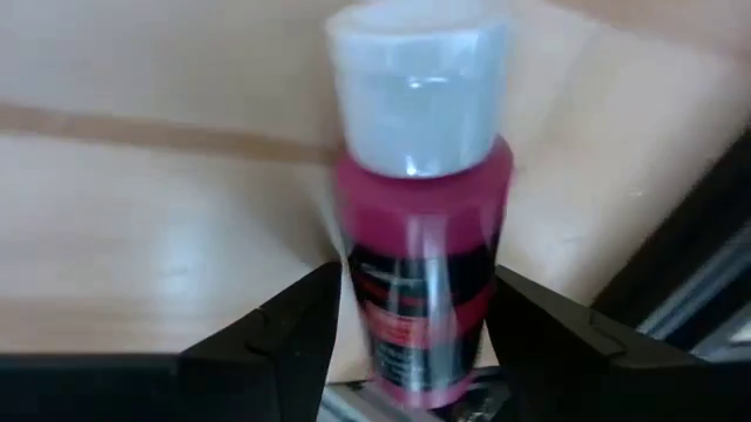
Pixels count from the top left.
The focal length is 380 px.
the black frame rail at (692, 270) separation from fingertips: 10.2 cm.
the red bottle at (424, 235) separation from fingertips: 4.0 cm.
